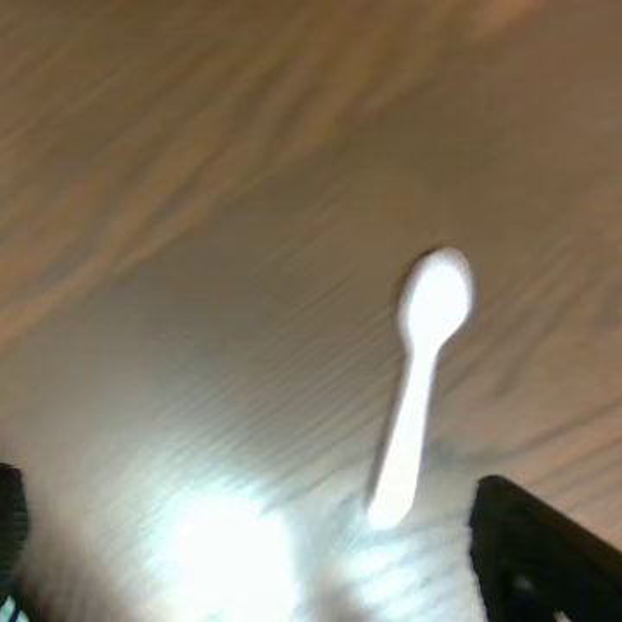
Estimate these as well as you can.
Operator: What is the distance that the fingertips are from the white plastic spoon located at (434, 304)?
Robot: About 24.4 cm straight-line.
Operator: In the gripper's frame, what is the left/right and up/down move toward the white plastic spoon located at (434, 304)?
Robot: Move 10.5 cm right and 5.6 cm down.
